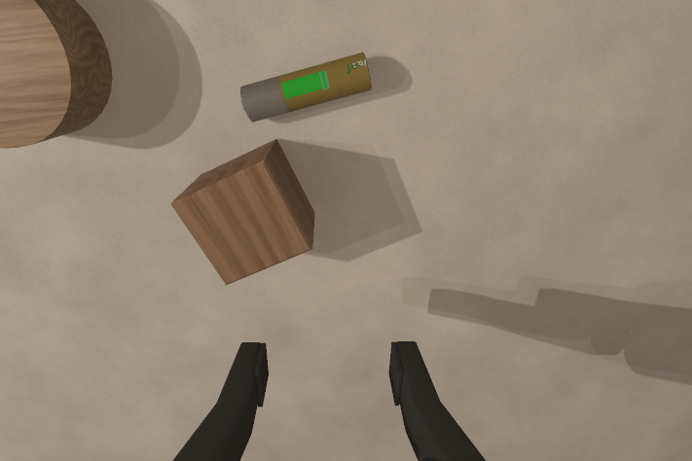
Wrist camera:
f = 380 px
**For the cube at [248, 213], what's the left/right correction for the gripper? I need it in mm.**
29 millimeters left

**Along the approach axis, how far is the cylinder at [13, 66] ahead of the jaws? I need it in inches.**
1.3 inches

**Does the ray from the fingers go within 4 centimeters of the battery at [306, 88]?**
no

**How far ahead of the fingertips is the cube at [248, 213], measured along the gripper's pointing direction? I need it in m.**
0.023 meters

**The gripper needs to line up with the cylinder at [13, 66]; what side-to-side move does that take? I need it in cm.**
10.5 centimeters left

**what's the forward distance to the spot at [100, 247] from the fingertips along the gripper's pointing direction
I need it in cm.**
6.1 centimeters

